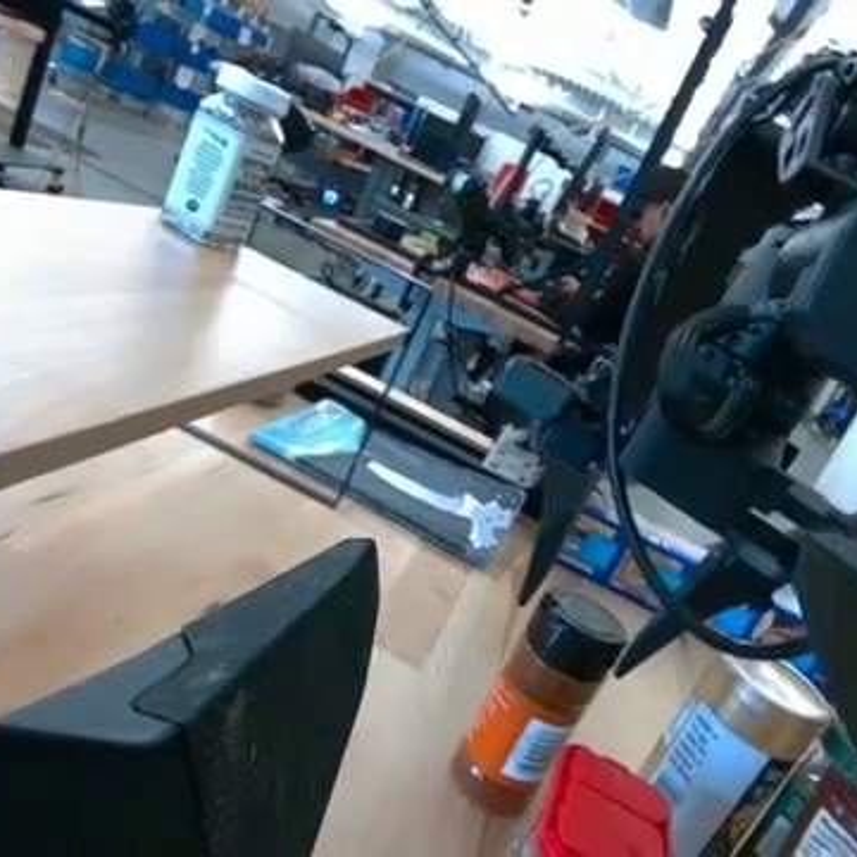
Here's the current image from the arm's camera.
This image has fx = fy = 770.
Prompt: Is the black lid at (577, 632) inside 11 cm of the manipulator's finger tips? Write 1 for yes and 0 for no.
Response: 0

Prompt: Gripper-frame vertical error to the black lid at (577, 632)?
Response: down 14.7 cm

